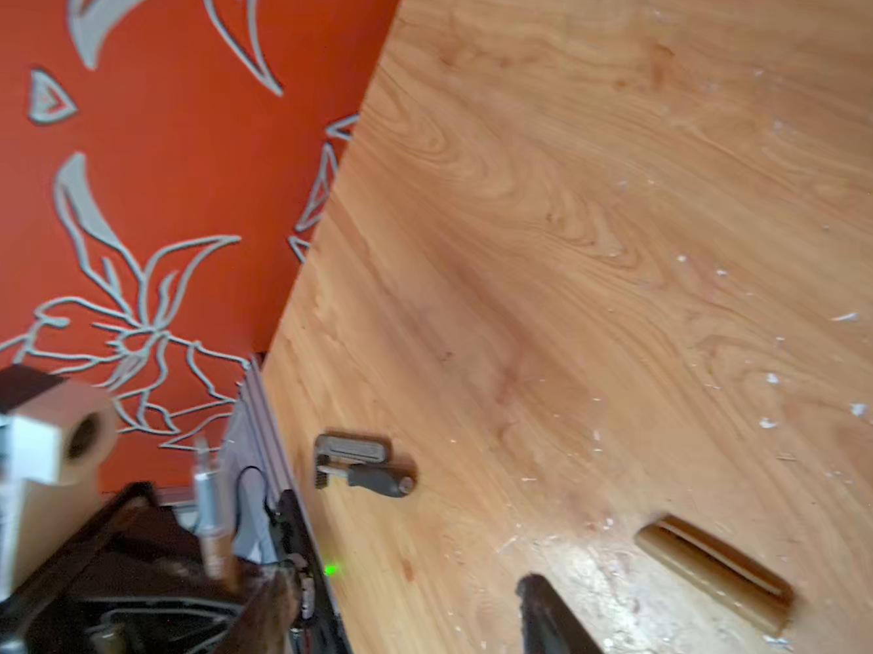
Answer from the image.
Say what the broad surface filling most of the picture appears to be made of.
Wood, or a wood-look laminate
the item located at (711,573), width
23 mm
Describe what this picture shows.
A wood-grain surface scattered with small pale scraps holds a tan slotted object and a small dark tool-like item, beside a red backdrop with grey floral designs and some equipment at the lower left.
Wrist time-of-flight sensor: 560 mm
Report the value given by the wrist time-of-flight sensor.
560 mm
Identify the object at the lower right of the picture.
It is a tan-brown, elongated object with rounded ends and a slot along it.
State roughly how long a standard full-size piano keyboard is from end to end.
A standard 88-key piano keyboard is about 1.2 metres long.
